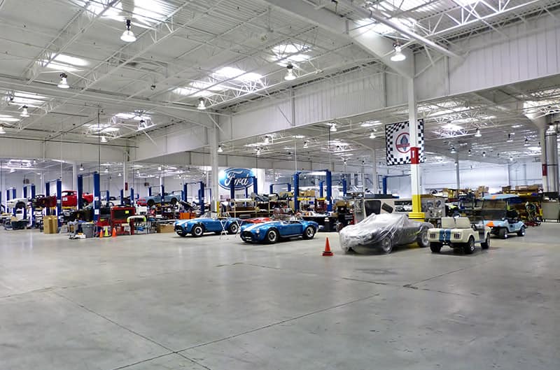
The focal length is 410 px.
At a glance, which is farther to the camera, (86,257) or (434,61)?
(434,61)

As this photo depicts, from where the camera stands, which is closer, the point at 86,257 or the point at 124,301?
the point at 124,301

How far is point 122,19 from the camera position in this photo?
12.6 m

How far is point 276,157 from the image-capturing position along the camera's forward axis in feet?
133

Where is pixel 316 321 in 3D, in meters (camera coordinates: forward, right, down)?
(5.12, 0.46, 1.71)

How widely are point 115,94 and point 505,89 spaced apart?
1868cm

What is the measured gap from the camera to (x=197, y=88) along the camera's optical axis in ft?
64.6

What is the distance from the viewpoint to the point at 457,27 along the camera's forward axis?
41.0 feet

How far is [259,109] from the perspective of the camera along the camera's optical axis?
22375 mm

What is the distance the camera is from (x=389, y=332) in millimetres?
4621

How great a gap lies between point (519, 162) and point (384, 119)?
33.2 meters

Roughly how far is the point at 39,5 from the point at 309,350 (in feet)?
41.3

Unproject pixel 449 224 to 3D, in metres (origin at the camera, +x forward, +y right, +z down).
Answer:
(11.25, 4.64, 1.10)

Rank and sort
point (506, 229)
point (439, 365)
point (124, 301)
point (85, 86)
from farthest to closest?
point (85, 86) > point (506, 229) > point (124, 301) > point (439, 365)

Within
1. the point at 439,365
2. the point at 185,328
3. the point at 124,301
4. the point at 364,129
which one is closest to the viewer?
the point at 439,365

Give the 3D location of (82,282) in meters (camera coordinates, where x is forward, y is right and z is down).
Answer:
(8.20, -3.95, 1.95)

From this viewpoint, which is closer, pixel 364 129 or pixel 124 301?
pixel 124 301

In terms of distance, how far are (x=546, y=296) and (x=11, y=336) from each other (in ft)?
23.8

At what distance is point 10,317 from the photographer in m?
5.61

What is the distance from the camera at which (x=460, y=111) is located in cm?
2273

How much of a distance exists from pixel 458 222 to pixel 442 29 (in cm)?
703

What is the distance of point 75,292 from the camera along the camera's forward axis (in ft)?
23.6

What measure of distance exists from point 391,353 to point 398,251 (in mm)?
8623
